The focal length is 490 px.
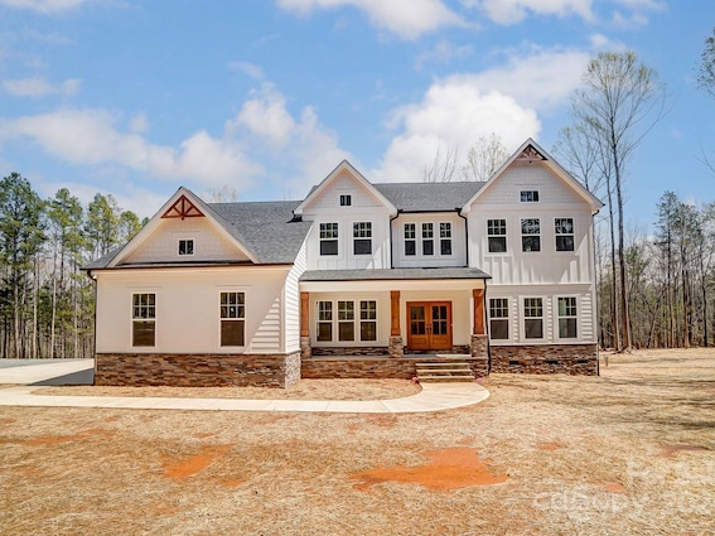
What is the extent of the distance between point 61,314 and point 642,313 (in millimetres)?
46403

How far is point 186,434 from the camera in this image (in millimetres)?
9501

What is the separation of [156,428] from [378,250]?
36.1ft

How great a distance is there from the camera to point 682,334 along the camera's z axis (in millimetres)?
38989

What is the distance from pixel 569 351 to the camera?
18.3m

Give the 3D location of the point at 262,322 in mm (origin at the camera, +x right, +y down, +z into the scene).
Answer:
(-2991, 1712, 15403)

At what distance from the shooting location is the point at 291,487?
21.5 ft

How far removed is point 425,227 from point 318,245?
14.2ft

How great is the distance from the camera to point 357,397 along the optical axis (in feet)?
44.1

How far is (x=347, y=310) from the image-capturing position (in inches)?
749

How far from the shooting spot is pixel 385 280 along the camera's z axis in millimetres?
17025

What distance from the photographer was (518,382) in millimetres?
16097

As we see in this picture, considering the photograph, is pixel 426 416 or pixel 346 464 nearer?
pixel 346 464

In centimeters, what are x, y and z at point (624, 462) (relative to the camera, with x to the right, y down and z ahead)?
(410, 298, 753)

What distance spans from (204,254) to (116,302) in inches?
128

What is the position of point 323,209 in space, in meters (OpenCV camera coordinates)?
(-1.34, -2.28, 19.13)

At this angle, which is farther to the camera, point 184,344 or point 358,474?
point 184,344

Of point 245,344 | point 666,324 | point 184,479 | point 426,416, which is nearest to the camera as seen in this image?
point 184,479

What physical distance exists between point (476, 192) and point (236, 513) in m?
16.2

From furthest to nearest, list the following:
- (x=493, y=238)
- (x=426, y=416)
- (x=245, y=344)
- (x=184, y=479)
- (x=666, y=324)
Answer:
(x=666, y=324) > (x=493, y=238) > (x=245, y=344) > (x=426, y=416) > (x=184, y=479)

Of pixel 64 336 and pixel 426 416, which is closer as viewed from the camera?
pixel 426 416

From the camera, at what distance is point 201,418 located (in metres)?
10.9

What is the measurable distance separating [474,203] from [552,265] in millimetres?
3762
